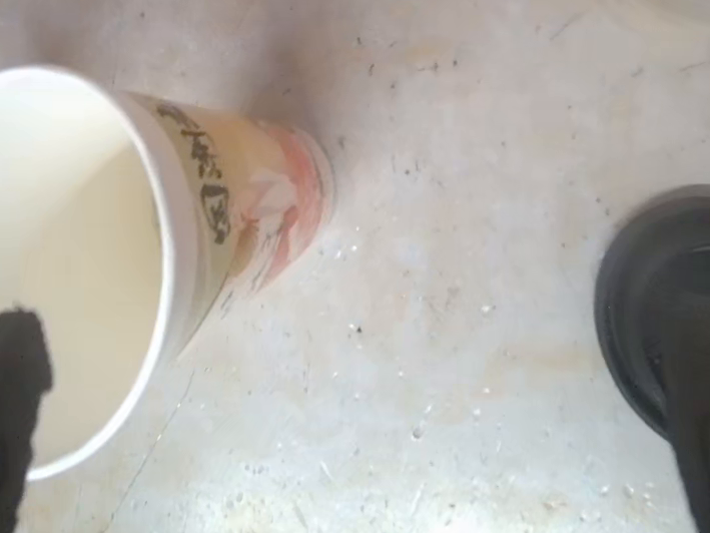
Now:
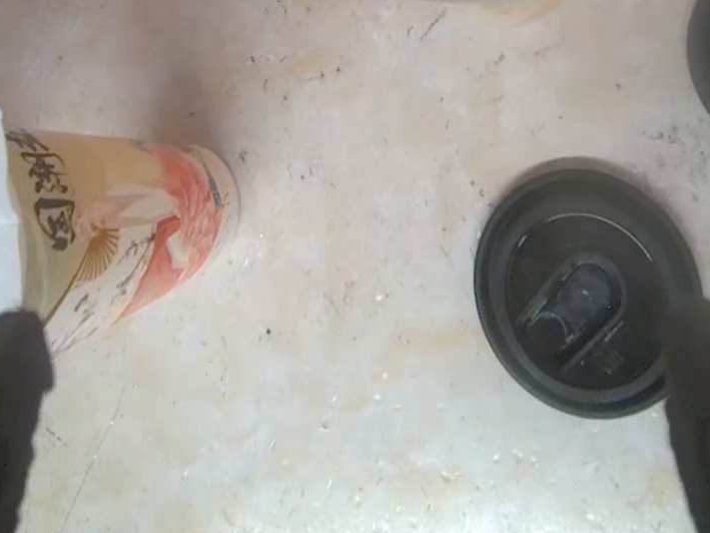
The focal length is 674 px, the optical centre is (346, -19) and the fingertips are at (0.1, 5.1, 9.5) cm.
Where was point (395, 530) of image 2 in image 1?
out of view
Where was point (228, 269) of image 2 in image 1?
[319, 259]
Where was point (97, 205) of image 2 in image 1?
[244, 193]
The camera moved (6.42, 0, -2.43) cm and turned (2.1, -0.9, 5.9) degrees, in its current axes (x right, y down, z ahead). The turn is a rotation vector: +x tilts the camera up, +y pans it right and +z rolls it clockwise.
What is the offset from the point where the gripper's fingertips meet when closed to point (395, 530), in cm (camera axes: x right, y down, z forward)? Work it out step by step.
In image 1: out of view, so can't triangulate
Depth by eye ≈ 29.1 cm
Right of the camera ≈ 2.1 cm
Down from the camera ≈ 22.2 cm
From the fingertips = (right, down, depth) - fingertips = (2.1, 22.2, 29.1) - (0.1, 5.1, 9.5) = (2.0, 17.1, 19.6) cm
Between the fingers? no
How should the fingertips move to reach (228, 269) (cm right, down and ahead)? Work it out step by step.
In image 1: (319, 259)
Lens distortion: small
Corrected for the turn = (319, 259) rotated by (-2.1, 0.9, -5.9) degrees = (360, 289)
Shift in x = 360 - 228 = 132 px
Pixels from centre = 360 - 346 = 14 px
Depth = (focal length × move right - pixels from centre × move ahead) / shift = (674 × 6.42 - 14 × (-2.43)) / 132 = (4327.08 - (-34.02)) / 132 = 4361.1 / 132 = 33.0 cm
Right of the camera ≈ -5.8 cm
Down from the camera ≈ 13.2 cm
From the fingertips = (right, down, depth) - fingertips = (-5.8, 13.2, 33.0) - (0.1, 5.1, 9.5) = (-5.9, 8.1, 23.5) cm
Between the fingers? no
